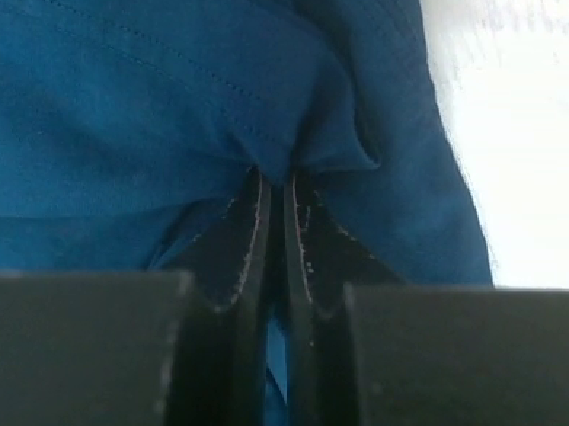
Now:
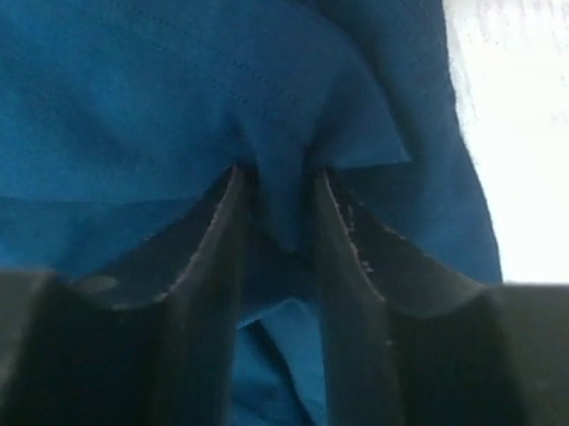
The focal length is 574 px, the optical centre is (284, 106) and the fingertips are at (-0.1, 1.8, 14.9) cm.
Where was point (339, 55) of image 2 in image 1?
[315, 54]
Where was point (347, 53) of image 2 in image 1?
[322, 50]
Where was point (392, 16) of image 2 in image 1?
[361, 9]
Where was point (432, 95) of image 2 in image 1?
[407, 91]
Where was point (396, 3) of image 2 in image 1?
out of view
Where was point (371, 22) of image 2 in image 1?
[343, 15]
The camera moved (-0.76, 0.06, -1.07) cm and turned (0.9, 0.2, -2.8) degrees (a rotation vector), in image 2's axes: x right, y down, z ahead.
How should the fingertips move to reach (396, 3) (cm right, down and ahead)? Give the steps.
Same point in image 1: out of view, so can't triangulate
Estimated depth ≈ 15.0 cm
Right of the camera = (x − centre x) × depth / focal length = (396 − 284) × 15.0 / 574 = 2.9 cm
Down from the camera = (y − centre y) × depth / focal length = (3 − 106) × 15.0 / 574 = -2.7 cm
From the fingertips = (right, down, depth) − fingertips = (2.9, -2.7, 15.0) − (-0.1, 1.8, 14.9) = (3.0, -4.5, 0.1) cm
Between the fingers? no
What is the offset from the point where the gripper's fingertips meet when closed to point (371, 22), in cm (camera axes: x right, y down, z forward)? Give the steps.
Same point in image 1: (343, 15)
Lens distortion: small
Without the rotation = (343, 15) rotated by (-0.9, -0.2, 2.8) degrees = (345, 27)
Parallax in x = 345 − 371 = -26 px
Pixels from centre = 345 − 284 = 61 px
Depth = (focal length × move right − pixels from centre × move ahead) / parallax = (574 × (-0.76) − 61 × (-1.07)) / (-26) = (-436.24 − (-65.27)) / (-26) = -370.97 / (-26) = 14.3 cm
Right of the camera = (x − centre x) × depth / focal length = (371 − 284) × 14.3 / 574 = 2.2 cm
Down from the camera = (y − centre y) × depth / focal length = (22 − 106) × 14.3 / 574 = -2.1 cm
From the fingertips = (right, down, depth) − fingertips = (2.2, -2.1, 14.3) − (-0.1, 1.8, 14.9) = (2.3, -3.9, -0.6) cm
Between the fingers? no
